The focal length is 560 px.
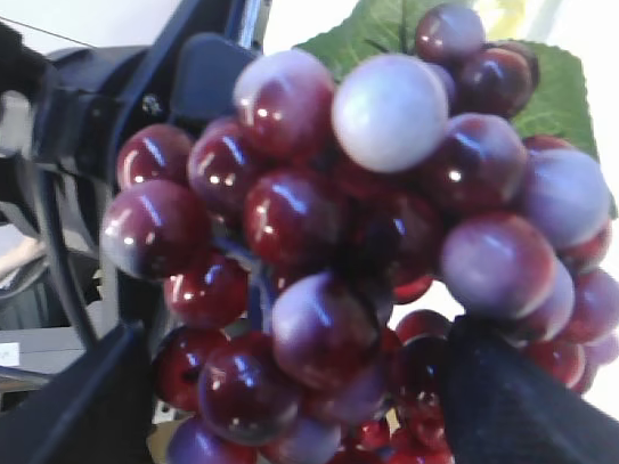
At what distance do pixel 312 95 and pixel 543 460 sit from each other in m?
0.07

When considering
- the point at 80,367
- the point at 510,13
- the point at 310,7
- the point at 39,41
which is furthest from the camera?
the point at 39,41

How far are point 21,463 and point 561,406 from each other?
0.07m

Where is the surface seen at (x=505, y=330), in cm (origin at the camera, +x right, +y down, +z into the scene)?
(3.7, 1.8, 10.7)

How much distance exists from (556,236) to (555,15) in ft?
1.23

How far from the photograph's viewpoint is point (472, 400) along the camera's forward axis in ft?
0.34

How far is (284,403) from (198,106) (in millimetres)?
91

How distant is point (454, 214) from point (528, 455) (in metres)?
0.04

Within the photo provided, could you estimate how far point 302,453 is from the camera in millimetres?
114

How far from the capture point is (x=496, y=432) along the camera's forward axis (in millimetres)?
95

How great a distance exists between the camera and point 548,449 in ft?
0.25

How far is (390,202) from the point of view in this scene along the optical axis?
107 millimetres

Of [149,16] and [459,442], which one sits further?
[149,16]

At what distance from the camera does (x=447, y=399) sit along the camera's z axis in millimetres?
119

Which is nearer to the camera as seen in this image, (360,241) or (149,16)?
(360,241)

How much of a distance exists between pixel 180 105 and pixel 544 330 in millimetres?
110

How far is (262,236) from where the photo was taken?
4.07 inches

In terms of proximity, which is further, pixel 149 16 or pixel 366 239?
pixel 149 16

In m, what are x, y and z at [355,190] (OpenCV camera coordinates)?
(0.009, -0.008, 0.110)

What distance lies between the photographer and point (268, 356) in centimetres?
10.5

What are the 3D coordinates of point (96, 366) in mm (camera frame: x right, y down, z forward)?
(-36, 23, 95)

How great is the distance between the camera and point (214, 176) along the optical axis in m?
0.11

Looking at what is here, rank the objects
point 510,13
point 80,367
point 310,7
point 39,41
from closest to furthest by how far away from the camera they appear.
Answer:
point 80,367, point 510,13, point 310,7, point 39,41
